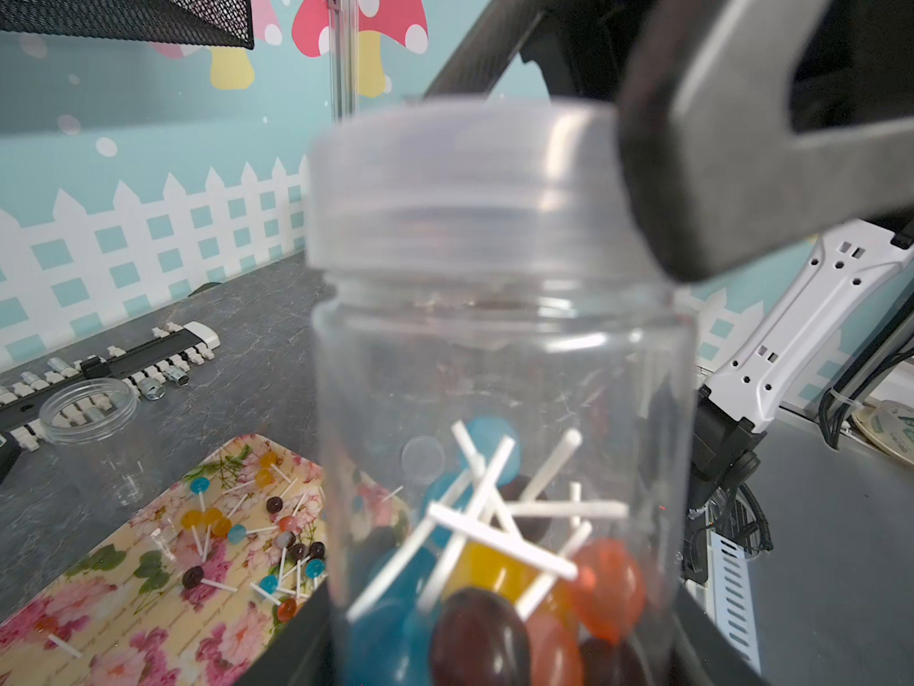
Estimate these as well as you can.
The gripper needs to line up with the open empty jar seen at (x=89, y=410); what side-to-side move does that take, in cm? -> left: 31.2 cm
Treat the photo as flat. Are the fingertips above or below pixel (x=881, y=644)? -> above
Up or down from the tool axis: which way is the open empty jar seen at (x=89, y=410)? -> down
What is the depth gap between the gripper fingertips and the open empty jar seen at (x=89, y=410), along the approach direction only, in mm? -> about 175 mm
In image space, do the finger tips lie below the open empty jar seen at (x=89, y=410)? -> yes
